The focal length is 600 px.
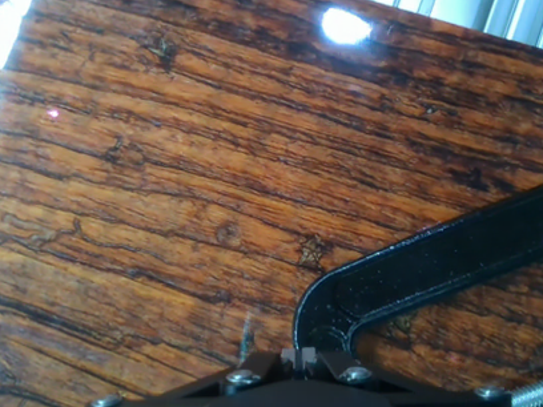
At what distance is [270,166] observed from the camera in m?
0.419

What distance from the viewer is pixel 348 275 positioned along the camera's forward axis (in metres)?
0.405

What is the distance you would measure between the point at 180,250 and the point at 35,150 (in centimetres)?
12.1

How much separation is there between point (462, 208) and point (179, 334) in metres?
0.214

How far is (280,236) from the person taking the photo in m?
0.417

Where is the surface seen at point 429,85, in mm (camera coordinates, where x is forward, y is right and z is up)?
(416, 111, 83)

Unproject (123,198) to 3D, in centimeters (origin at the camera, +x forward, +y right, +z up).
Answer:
(42.3, -10.2, 0.3)

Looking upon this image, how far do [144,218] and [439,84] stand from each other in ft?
0.743

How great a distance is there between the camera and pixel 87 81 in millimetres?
427

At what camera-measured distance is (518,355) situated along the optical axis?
0.407 m

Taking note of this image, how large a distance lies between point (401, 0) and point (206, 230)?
21.2 centimetres

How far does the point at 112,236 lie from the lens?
1.385ft

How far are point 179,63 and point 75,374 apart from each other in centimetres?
22.4

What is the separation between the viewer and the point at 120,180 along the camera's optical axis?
0.423 m

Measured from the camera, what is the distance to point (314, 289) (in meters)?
0.406

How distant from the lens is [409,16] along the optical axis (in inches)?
16.48

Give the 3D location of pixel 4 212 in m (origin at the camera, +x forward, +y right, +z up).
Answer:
(0.426, -0.182, -0.006)

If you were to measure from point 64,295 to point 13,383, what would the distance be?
0.067 metres
